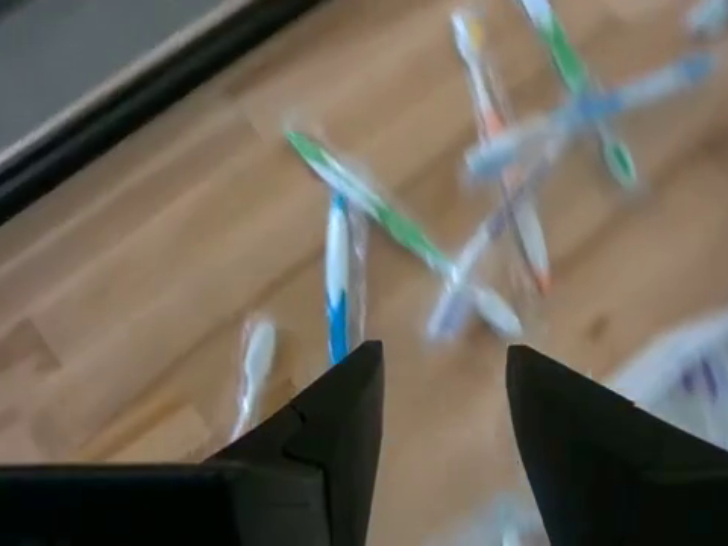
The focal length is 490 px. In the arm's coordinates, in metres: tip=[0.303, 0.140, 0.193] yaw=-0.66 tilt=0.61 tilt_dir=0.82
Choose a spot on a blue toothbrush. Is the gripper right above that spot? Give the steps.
Blue toothbrush: pixel (337, 281)
Going straight down, the gripper lands at: (400, 390)
Offset right in the picture ≈ -0.038 m
Offset up in the picture ≈ 0.062 m
Picture right, in the arm's axes = (cos(yaw), sin(yaw)) = (cos(-0.66), sin(-0.66)) = (0.790, -0.613)
Picture up, in the arm's axes = (-sin(yaw), cos(yaw)) = (0.613, 0.790)
Move = offset right × picture right + offset up × picture up = -0.038 × (0.790, -0.613) + 0.062 × (0.613, 0.790) = (0.008, 0.072) m
Target = tip + move = (0.303, 0.140) + (0.008, 0.072) = (0.311, 0.212) m
Length of the move = √(0.008² + 0.072²) = 0.072 m
Lined up (within 0.02 m)? 0.072 ≥ 0.02, so no
